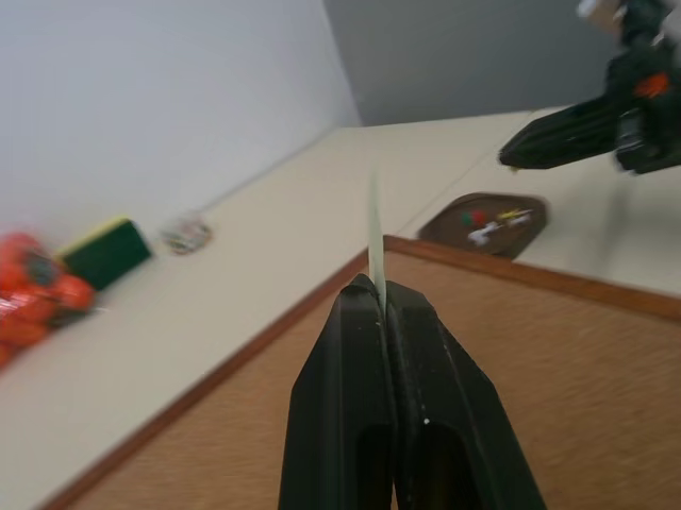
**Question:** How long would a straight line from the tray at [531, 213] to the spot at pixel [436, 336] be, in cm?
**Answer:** 30.7 cm.

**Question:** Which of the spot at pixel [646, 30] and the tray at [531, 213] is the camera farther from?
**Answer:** The tray at [531, 213].

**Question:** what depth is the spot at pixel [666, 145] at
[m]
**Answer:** 0.214 m.

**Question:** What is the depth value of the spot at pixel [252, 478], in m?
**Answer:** 0.209 m.

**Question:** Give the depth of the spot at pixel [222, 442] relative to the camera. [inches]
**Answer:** 9.4 in.

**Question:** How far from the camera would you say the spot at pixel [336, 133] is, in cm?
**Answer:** 86.7 cm.

